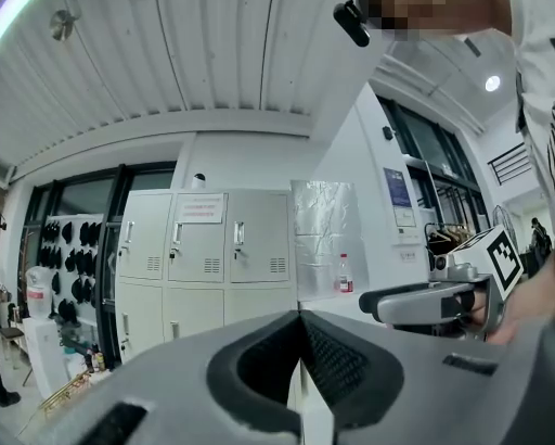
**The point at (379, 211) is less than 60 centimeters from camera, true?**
no

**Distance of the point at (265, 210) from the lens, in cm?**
around 79.5 centimeters

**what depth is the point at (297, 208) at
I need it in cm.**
around 89.8 centimeters

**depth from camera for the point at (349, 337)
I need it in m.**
around 0.061 meters

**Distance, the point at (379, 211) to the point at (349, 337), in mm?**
around 1601 millimeters

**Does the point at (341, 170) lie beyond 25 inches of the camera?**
yes

